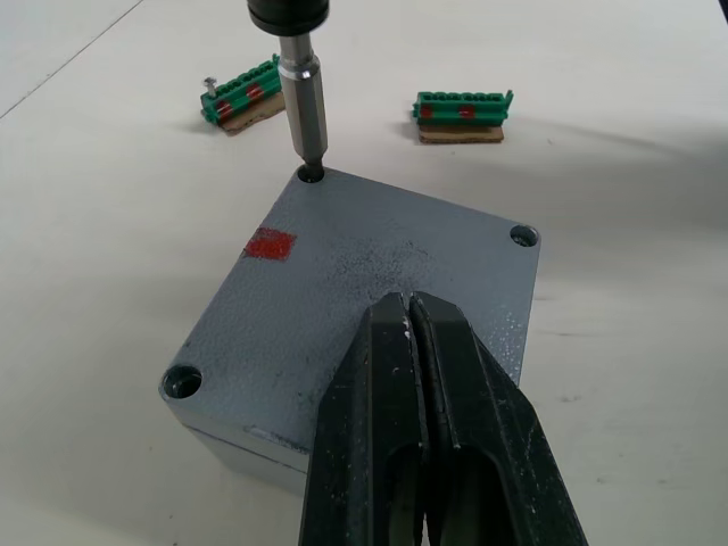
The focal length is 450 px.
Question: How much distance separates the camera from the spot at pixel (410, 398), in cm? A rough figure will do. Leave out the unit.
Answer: 6

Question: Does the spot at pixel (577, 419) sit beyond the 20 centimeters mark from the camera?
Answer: No.

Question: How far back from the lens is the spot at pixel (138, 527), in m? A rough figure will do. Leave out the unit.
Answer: 0.11

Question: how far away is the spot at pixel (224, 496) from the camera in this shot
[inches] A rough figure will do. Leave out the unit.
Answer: 5

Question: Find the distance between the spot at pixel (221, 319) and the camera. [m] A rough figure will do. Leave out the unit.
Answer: 0.10

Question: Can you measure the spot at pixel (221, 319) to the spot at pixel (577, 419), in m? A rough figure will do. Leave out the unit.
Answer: 0.11

